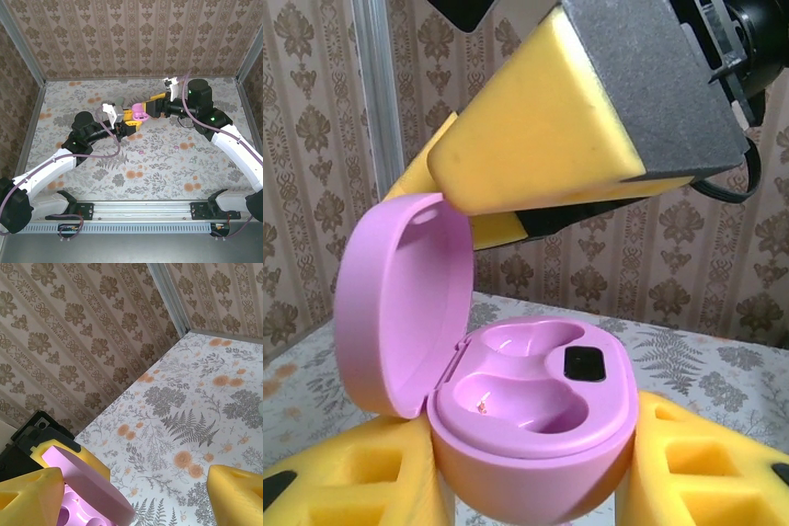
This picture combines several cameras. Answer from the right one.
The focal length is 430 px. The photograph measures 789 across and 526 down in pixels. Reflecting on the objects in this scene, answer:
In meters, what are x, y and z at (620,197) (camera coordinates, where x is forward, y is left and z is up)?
(0.106, -0.023, 0.016)

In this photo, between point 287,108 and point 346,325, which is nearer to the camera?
point 346,325

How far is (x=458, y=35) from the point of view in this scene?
0.688 m

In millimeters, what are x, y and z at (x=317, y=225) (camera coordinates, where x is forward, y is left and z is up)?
(701, 345, 61)

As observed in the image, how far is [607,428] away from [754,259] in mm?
675

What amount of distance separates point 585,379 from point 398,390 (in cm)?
3.7

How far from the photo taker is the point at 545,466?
0.070m

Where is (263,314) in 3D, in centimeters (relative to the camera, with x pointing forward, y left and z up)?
(62.9, 39.1, -7.6)

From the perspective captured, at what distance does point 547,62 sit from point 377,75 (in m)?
0.772

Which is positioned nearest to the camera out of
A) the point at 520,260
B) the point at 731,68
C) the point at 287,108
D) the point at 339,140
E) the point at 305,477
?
the point at 305,477

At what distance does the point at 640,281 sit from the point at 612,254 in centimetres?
6.7

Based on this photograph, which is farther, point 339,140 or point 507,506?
point 339,140

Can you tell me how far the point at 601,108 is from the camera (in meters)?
0.079

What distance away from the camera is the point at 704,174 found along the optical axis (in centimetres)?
9.7

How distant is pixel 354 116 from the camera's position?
740 millimetres

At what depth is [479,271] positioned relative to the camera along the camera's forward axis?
857 mm

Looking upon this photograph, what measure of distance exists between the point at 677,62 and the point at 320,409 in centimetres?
56.3

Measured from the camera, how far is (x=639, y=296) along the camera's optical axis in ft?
2.467

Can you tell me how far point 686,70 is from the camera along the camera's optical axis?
9.2 centimetres

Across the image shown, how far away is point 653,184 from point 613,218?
63.0cm

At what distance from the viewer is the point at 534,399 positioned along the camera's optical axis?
87mm

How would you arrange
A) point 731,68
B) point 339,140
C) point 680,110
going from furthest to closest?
point 339,140
point 731,68
point 680,110

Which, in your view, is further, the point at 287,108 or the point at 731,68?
the point at 287,108
